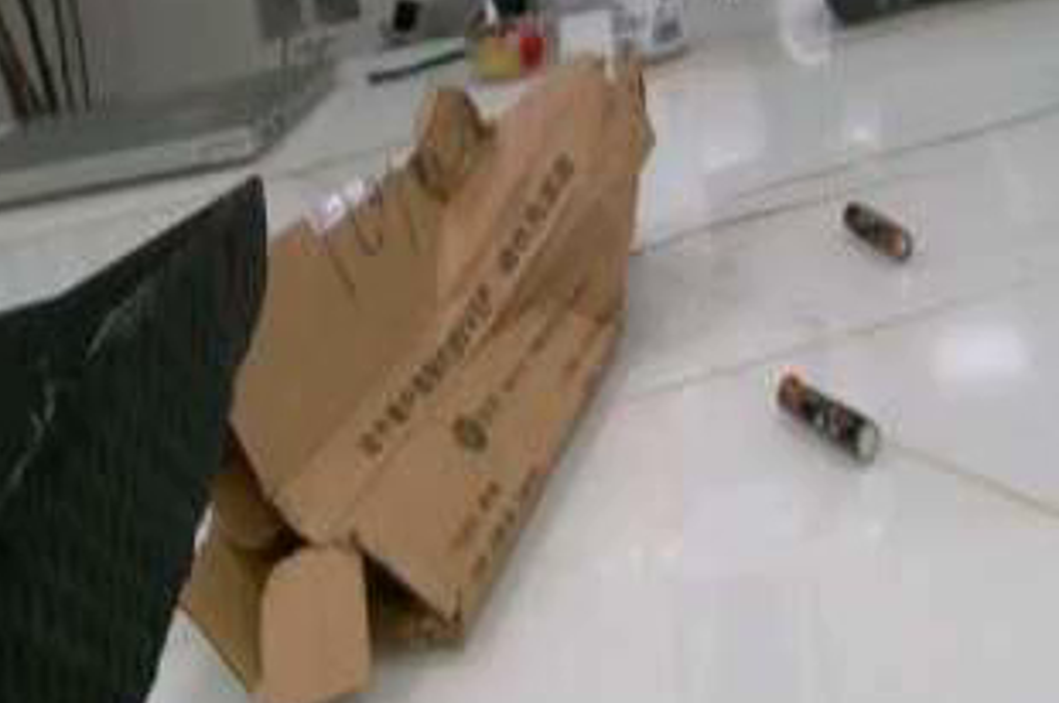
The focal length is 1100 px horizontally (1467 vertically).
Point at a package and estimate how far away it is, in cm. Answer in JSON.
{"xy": [442, 319], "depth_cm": 39.5}
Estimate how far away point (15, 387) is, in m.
0.083
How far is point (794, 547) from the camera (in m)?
0.318
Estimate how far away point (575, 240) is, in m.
0.417
